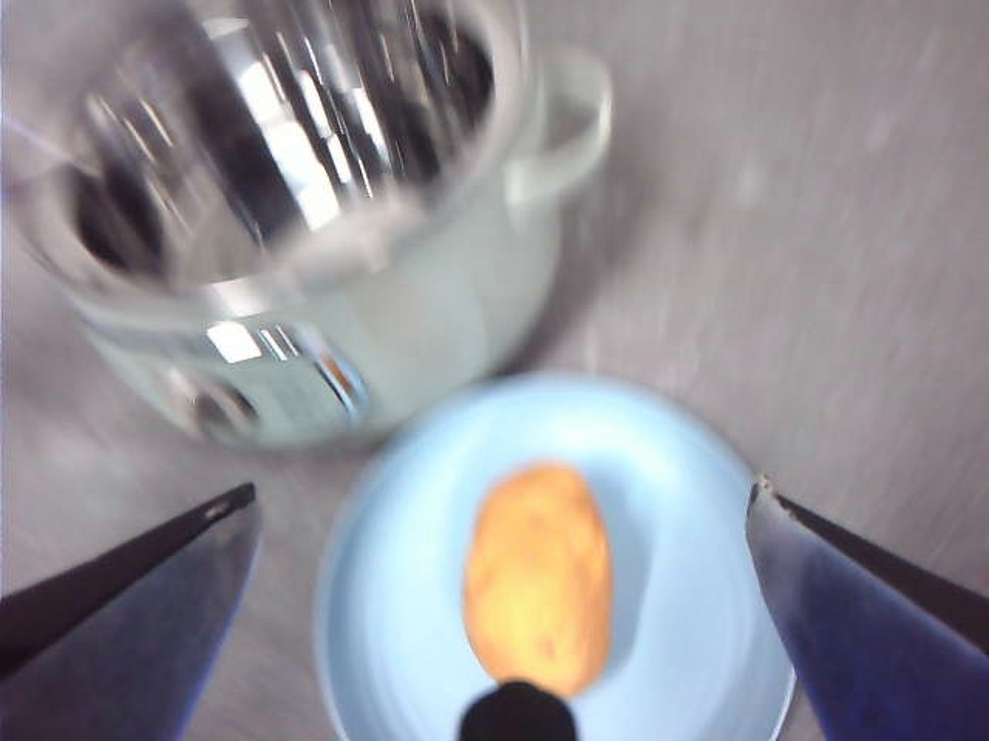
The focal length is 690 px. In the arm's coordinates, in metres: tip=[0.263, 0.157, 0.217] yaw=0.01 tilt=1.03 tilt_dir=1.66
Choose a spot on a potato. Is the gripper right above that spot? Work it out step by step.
Potato: at (536, 590)
Where the gripper would land: (553, 697)
Error right in the picture ≈ -0.004 m
Error up in the picture ≈ 0.032 m
Picture right, in the arm's axes = (cos(yaw), sin(yaw)) = (cos(0.01), sin(0.01)) = (1.000, 0.010)
Picture up, in the arm's axes = (-sin(yaw), cos(yaw)) = (-0.010, 1.000)
Move = error right × picture right + error up × picture up = -0.004 × (1.000, 0.010) + 0.032 × (-0.010, 1.000) = (-0.004, 0.032) m
New position = tip + move = (0.263, 0.157) + (-0.004, 0.032) = (0.259, 0.189) m
Distance to move = √((-0.004)² + 0.032²) = 0.032 m
Lined up (within 0.02 m)? 0.032 ≥ 0.02, so no
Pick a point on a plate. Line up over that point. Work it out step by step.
Plate: at (699, 667)
Where the gripper would land: (553, 697)
Error right in the picture ≈ 0.059 m
Error up in the picture ≈ 0.017 m
Picture right, in the arm's axes = (cos(yaw), sin(yaw)) = (cos(0.01), sin(0.01)) = (1.000, 0.010)
Picture up, in the arm's axes = (-sin(yaw), cos(yaw)) = (-0.010, 1.000)
Move = error right × picture right + error up × picture up = 0.059 × (1.000, 0.010) + 0.017 × (-0.010, 1.000) = (0.059, 0.018) m
New position = tip + move = (0.263, 0.157) + (0.059, 0.018) = (0.322, 0.175) m
Distance to move = √(0.059² + 0.018²) = 0.062 m
Lined up before the move (within 0.02 m)? 0.062 ≥ 0.02, so no
